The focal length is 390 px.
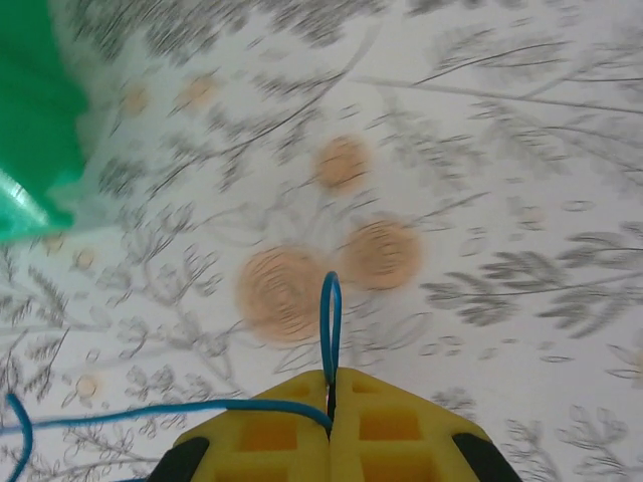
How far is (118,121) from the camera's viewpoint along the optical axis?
16.7 centimetres

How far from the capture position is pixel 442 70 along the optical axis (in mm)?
149

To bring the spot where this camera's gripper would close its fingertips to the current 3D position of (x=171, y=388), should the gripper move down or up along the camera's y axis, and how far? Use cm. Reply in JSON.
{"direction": "down", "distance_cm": 2.6}

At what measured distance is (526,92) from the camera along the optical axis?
0.145 m

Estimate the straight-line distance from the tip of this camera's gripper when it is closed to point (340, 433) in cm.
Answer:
3.0

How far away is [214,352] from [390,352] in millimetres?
71

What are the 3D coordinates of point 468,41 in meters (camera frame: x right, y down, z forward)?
(0.055, -0.076, 0.148)

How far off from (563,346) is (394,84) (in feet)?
0.383

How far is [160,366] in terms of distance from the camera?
6.42 inches

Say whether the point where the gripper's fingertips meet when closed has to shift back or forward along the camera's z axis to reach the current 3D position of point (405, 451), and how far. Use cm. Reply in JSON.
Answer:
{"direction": "back", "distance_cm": 3.4}

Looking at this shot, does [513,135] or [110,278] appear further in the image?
[110,278]

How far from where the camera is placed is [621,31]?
0.141 m

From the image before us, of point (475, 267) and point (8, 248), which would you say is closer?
point (475, 267)

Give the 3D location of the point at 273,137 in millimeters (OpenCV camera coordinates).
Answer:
(-20, -42, 157)

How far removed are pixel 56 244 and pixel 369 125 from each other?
0.143 meters

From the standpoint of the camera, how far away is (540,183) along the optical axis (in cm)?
14.4

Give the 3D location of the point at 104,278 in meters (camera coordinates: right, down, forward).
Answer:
(-0.094, 0.016, 0.167)

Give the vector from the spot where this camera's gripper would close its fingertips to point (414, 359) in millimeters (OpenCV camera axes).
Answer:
(33, 10, 56)

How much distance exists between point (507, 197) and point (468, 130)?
0.029 m

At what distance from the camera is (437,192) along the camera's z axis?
0.149 metres

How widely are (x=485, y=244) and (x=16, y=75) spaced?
0.577ft

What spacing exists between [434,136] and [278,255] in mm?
76

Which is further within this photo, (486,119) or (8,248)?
(8,248)

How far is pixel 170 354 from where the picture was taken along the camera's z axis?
0.533ft

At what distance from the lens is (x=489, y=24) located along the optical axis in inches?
5.78
